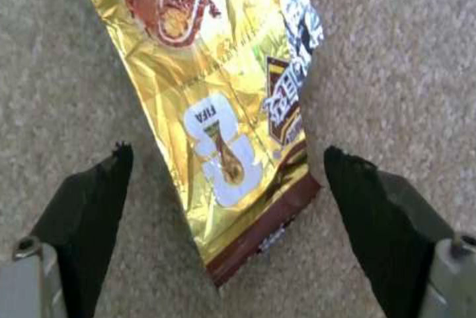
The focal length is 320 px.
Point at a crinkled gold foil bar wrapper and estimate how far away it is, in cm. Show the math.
Position in the image: (213, 95)
Endpoints: (142, 106), (322, 28)
Span in pixels = √((322 − 142)² + (106 − 28)²) = 196 px
Physical span ≈ 7.0 cm
Distance = focal length × physical span ÷ span in pixels = 320 × 7.0 ÷ 196 = 11.4 cm
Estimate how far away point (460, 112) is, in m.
0.142
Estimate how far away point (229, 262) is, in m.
0.115
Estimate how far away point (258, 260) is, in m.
0.134
